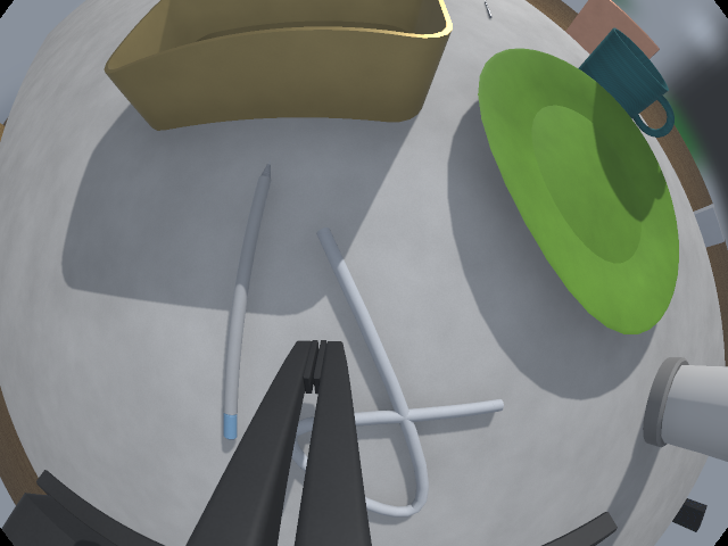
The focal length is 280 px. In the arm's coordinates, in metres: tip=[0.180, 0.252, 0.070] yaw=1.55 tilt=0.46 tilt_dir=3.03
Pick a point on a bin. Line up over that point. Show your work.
Bin: pixel (280, 59)
Spot straight below the gripper: (323, 343)
Error right in the picture ~ -0.023 m
Error up in the picture ~ 0.130 m
Picture right, in the arm's axes = (cos(yaw), sin(yaw)) = (cos(1.55), sin(1.55)) = (0.021, 1.000)
Picture up, in the arm's axes = (-sin(yaw), cos(yaw)) = (-1.000, 0.021)
Move = error right * picture right + error up * picture up = -0.023 * (0.021, 1.000) + 0.130 * (-1.000, 0.021) = (-0.130, -0.020) m
Goal = tip + move = (0.180, 0.252) + (-0.130, -0.020) = (0.050, 0.232) m
Length of the move = sqrt((-0.130)**2 + (-0.020)**2) = 0.132 m
Lined up to begin with (within 0.02 m)? 0.132 >= 0.02, so no
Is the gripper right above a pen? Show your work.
Pen: pixel (242, 304)
Spot straight below the gripper: (323, 343)
Error right in the picture ~ -0.037 m
Error up in the picture ~ 0.018 m
Picture right, in the arm's axes = (cos(yaw), sin(yaw)) = (cos(1.55), sin(1.55)) = (0.021, 1.000)
Picture up, in the arm's axes = (-sin(yaw), cos(yaw)) = (-1.000, 0.021)
Move = error right * picture right + error up * picture up = -0.037 * (0.021, 1.000) + 0.018 * (-1.000, 0.021) = (-0.019, -0.037) m
Goal = tip + move = (0.180, 0.252) + (-0.019, -0.037) = (0.161, 0.215) m
Length of the move = sqrt((-0.019)**2 + (-0.037)**2) = 0.042 m
Lined up (within 0.02 m)? 0.042 >= 0.02, so no
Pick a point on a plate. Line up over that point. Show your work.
Plate: pixel (584, 185)
Spot straight below the gripper: (323, 343)
Error right in the picture ~ 0.184 m
Error up in the picture ~ 0.100 m
Picture right, in the arm's axes = (cos(yaw), sin(yaw)) = (cos(1.55), sin(1.55)) = (0.021, 1.000)
Picture up, in the arm's axes = (-sin(yaw), cos(yaw)) = (-1.000, 0.021)
Move = error right * picture right + error up * picture up = 0.184 * (0.021, 1.000) + 0.100 * (-1.000, 0.021) = (-0.096, 0.186) m
Goal = tip + move = (0.180, 0.252) + (-0.096, 0.186) = (0.084, 0.438) m
Length of the move = sqrt((-0.096)**2 + 0.186**2) = 0.209 m
Lined up to begin with (within 0.02 m)? 0.209 >= 0.02, so no
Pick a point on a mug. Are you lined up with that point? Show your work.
Mug: pixel (613, 90)
Spot straight below the gripper: (323, 343)
Error right in the picture ~ 0.277 m
Error up in the picture ~ 0.221 m
Picture right, in the arm's axes = (cos(yaw), sin(yaw)) = (cos(1.55), sin(1.55)) = (0.021, 1.000)
Picture up, in the arm's axes = (-sin(yaw), cos(yaw)) = (-1.000, 0.021)
Move = error right * picture right + error up * picture up = 0.277 * (0.021, 1.000) + 0.221 * (-1.000, 0.021) = (-0.215, 0.282) m
Goal = tip + move = (0.180, 0.252) + (-0.215, 0.282) = (-0.035, 0.534) m
Length of the move = sqrt((-0.215)**2 + 0.282**2) = 0.355 m
Lined up (within 0.02 m)? 0.355 >= 0.02, so no
